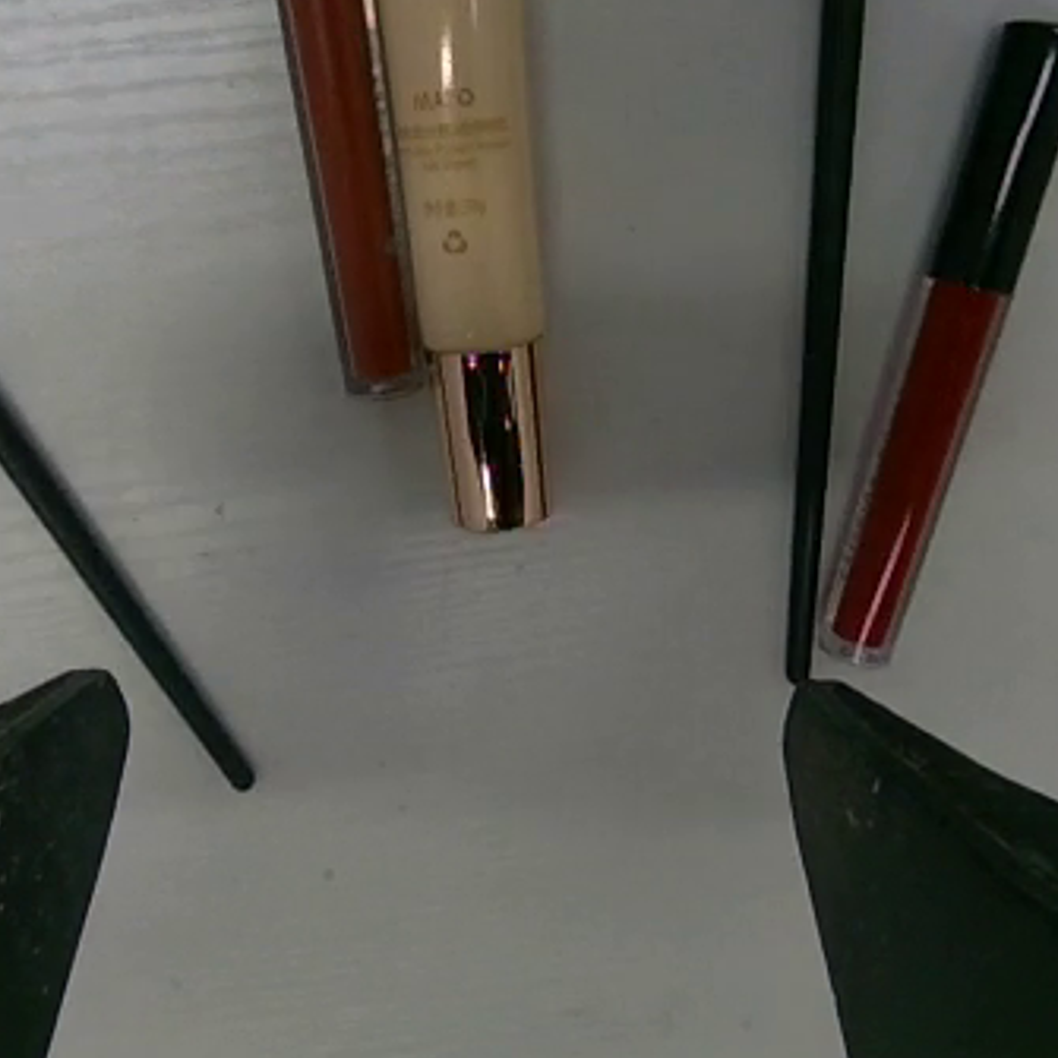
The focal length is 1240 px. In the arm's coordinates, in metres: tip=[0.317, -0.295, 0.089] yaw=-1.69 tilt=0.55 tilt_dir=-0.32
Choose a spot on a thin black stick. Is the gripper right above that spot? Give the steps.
Thin black stick: at (829, 225)
Spot straight below the gripper: (419, 535)
Offset right in the picture ≈ 0.064 m
Offset up in the picture ≈ 0.052 m
Picture right, in the arm's axes = (cos(yaw), sin(yaw)) = (cos(-1.69), sin(-1.69)) = (-0.119, -0.993)
Picture up, in the arm's axes = (-sin(yaw), cos(yaw)) = (0.993, -0.119)
Move = offset right × picture right + offset up × picture up = 0.064 × (-0.119, -0.993) + 0.052 × (0.993, -0.119) = (0.044, -0.070) m
Target = tip + move = (0.317, -0.295) + (0.044, -0.070) = (0.361, -0.365) m
Length of the move = √(0.044² + (-0.070)²) = 0.083 m
Lined up (within 0.02 m)? 0.083 ≥ 0.02, so no
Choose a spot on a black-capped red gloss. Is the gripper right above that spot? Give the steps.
Black-capped red gloss: at (955, 352)
Spot straight below the gripper: (419, 535)
Offset right in the picture ≈ 0.084 m
Offset up in the picture ≈ 0.033 m
Picture right, in the arm's axes = (cos(yaw), sin(yaw)) = (cos(-1.69), sin(-1.69)) = (-0.119, -0.993)
Picture up, in the arm's axes = (-sin(yaw), cos(yaw)) = (0.993, -0.119)
Move = offset right × picture right + offset up × picture up = 0.084 × (-0.119, -0.993) + 0.033 × (0.993, -0.119) = (0.023, -0.087) m
Target = tip + move = (0.317, -0.295) + (0.023, -0.087) = (0.340, -0.382) m
Length of the move = √(0.023² + (-0.087)²) = 0.090 m
Lined up (within 0.02 m)? 0.090 ≥ 0.02, so no
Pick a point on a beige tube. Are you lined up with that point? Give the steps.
Beige tube: at (450, 67)
Spot straight below the gripper: (419, 535)
Offset right in the picture ≈ 0.004 m
Offset up in the picture ≈ 0.073 m
Picture right, in the arm's axes = (cos(yaw), sin(yaw)) = (cos(-1.69), sin(-1.69)) = (-0.119, -0.993)
Picture up, in the arm's axes = (-sin(yaw), cos(yaw)) = (0.993, -0.119)
Move = offset right × picture right + offset up × picture up = 0.004 × (-0.119, -0.993) + 0.073 × (0.993, -0.119) = (0.072, -0.013) m
Target = tip + move = (0.317, -0.295) + (0.072, -0.013) = (0.389, -0.308) m
Length of the move = √(0.072² + (-0.013)²) = 0.073 m
Lined up (within 0.02 m)? 0.073 ≥ 0.02, so no
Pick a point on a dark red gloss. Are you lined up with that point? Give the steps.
Dark red gloss: at (330, 99)
Spot straight below the gripper: (419, 535)
Offset right in the picture ≈ -0.012 m
Offset up in the picture ≈ 0.069 m
Picture right, in the arm's axes = (cos(yaw), sin(yaw)) = (cos(-1.69), sin(-1.69)) = (-0.119, -0.993)
Picture up, in the arm's axes = (-sin(yaw), cos(yaw)) = (0.993, -0.119)
Move = offset right × picture right + offset up × picture up = -0.012 × (-0.119, -0.993) + 0.069 × (0.993, -0.119) = (0.070, 0.004) m
Target = tip + move = (0.317, -0.295) + (0.070, 0.004) = (0.387, -0.291) m
Length of the move = √(0.070² + 0.004²) = 0.070 m
Lined up (within 0.02 m)? 0.070 ≥ 0.02, so no
